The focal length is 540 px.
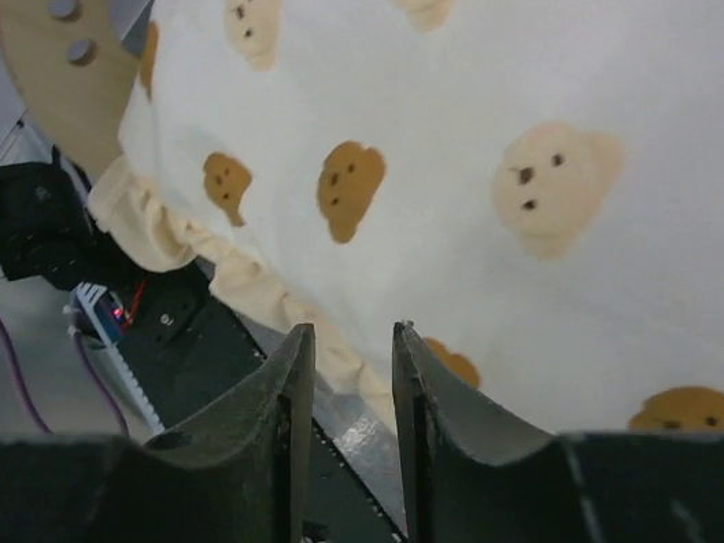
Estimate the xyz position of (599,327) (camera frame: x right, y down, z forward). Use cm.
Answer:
(7.0, 1.6, 15.7)

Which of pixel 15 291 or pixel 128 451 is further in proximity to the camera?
pixel 15 291

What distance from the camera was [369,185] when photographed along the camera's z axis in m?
0.205

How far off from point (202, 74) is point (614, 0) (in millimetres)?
178

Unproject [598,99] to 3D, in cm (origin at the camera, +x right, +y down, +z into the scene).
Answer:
(6.8, -5.0, 15.4)

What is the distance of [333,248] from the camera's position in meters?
0.220

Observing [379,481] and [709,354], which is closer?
[709,354]

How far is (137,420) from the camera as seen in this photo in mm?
493

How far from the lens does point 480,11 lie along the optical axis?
175mm

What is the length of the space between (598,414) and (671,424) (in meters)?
0.019

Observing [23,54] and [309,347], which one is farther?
[23,54]

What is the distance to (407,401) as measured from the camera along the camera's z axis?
0.118m

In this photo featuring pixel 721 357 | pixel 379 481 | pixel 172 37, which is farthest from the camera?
pixel 379 481

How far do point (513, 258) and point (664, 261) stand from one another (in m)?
0.042

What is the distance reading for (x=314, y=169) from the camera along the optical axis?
0.731ft

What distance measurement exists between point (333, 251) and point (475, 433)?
0.149 meters

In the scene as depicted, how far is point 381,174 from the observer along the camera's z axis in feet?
0.662

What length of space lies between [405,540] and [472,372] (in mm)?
235

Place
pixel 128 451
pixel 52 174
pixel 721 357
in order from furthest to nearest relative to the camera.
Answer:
pixel 52 174
pixel 721 357
pixel 128 451

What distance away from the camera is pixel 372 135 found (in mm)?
204

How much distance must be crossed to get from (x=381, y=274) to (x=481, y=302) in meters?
0.042

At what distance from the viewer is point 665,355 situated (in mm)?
149

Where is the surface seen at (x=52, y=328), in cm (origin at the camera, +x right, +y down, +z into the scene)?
(-33.6, 6.2, 57.6)
